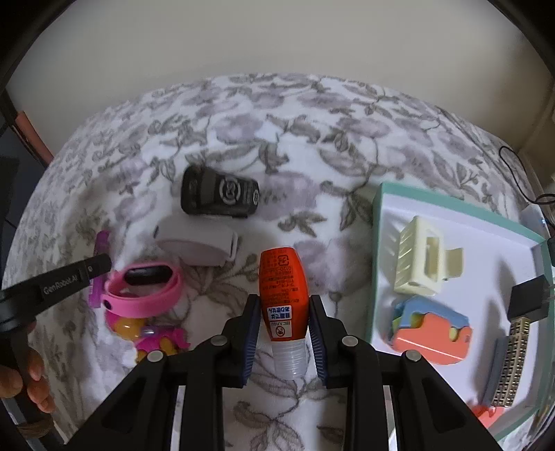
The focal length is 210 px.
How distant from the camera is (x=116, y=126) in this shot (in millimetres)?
306

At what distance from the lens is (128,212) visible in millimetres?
196

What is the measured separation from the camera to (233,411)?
0.118m

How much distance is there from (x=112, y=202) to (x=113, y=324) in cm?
17.2

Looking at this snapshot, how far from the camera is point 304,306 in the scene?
111 mm

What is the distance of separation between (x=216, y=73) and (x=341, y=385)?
0.514 meters

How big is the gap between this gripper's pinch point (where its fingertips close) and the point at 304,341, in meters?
0.028

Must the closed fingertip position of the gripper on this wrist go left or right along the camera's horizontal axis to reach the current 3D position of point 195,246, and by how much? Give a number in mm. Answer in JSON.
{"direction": "left", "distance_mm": 58}

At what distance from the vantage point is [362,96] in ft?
0.841

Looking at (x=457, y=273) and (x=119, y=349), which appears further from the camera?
(x=119, y=349)

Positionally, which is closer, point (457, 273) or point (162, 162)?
point (457, 273)

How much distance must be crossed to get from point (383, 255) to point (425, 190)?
0.224 feet

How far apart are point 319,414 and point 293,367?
0.164ft

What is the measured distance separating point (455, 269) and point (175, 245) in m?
0.200

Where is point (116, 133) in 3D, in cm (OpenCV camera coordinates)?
(-33.0, -22.2, 28.8)

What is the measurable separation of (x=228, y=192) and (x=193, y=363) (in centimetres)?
10.1

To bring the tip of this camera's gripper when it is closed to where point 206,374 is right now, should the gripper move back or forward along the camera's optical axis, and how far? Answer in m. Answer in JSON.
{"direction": "back", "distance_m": 0.070}

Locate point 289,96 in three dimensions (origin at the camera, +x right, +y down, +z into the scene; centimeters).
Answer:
(1.1, -21.7, 26.0)

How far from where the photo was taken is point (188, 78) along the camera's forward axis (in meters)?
0.340

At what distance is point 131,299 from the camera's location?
0.361 ft

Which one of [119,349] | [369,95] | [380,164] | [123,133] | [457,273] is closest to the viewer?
[457,273]

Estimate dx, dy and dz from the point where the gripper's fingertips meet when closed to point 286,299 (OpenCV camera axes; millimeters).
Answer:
(2, -8, -20)

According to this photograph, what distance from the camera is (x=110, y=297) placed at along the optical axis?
0.342ft

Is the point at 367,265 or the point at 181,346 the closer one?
the point at 181,346

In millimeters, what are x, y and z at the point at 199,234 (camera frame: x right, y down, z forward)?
(-53, -6, 131)

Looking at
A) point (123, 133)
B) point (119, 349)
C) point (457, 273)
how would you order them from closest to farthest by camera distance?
point (457, 273) < point (119, 349) < point (123, 133)

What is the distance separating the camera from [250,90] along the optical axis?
280 mm
